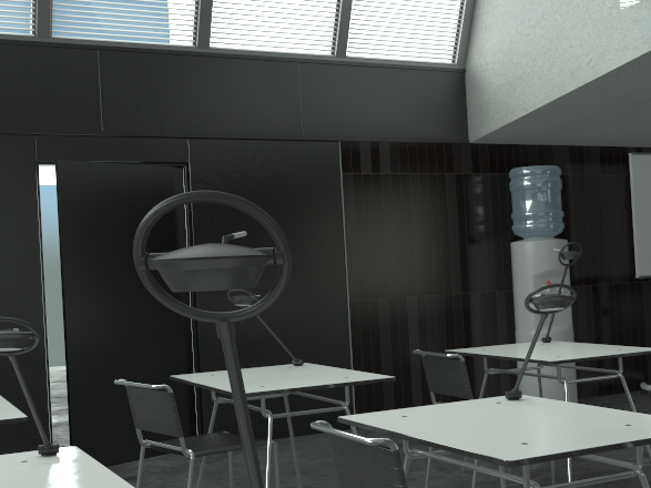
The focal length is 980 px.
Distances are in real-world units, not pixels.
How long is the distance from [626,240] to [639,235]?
17.0 inches

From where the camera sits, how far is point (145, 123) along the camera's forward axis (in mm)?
6176

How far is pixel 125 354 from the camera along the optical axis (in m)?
5.96

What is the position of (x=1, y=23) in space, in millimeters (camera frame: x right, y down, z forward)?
(-1900, -1293, 5875)

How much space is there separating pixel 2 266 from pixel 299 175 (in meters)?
1.99

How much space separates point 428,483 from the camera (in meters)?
4.85

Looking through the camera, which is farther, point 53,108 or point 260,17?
point 260,17

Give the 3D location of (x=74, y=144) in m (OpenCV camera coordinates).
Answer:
(-1.51, -0.60, 6.00)

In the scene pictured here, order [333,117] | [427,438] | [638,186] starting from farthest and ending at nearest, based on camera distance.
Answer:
[638,186] > [333,117] > [427,438]

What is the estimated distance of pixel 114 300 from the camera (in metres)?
5.92

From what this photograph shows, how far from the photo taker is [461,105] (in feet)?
23.7

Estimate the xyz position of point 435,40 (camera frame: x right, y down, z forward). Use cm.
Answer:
(79, -147, 710)

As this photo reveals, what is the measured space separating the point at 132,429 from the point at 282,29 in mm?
2783

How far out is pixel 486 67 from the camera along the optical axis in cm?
702

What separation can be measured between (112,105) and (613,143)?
13.0 ft

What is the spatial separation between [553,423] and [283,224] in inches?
157

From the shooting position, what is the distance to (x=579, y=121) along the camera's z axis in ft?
22.8

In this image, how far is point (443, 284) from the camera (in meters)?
7.06

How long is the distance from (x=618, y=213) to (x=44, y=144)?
4452 millimetres

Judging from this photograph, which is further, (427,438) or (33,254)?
(33,254)

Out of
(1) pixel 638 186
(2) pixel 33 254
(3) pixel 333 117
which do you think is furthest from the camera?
(1) pixel 638 186

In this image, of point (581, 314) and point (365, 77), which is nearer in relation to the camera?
point (365, 77)

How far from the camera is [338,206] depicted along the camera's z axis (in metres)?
6.75
